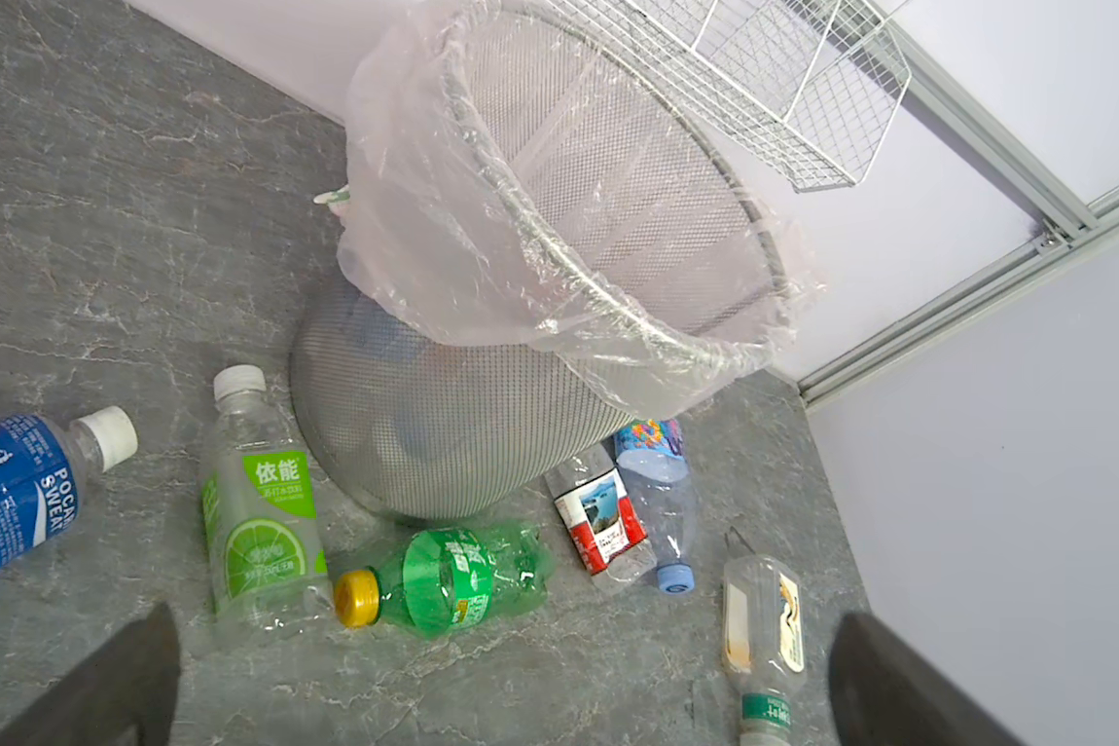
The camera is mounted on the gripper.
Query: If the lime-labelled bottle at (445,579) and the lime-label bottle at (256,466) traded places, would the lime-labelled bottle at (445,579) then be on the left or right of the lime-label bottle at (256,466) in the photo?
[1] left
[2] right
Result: [1] left
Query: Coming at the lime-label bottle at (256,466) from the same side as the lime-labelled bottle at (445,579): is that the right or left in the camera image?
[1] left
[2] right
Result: [2] right
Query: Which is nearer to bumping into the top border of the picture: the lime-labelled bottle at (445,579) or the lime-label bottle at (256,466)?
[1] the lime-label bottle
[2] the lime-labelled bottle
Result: [1] the lime-label bottle
